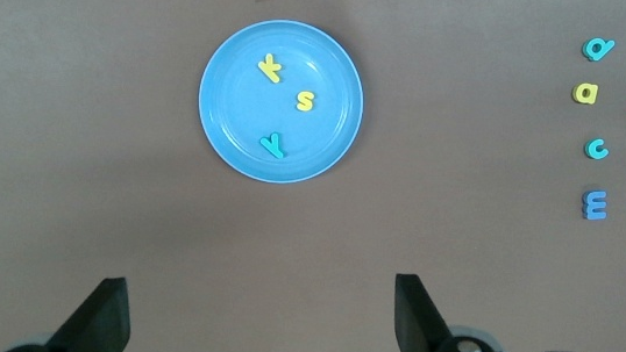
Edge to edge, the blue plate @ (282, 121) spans 19.6 centimetres.
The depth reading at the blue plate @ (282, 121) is 56.4 centimetres.
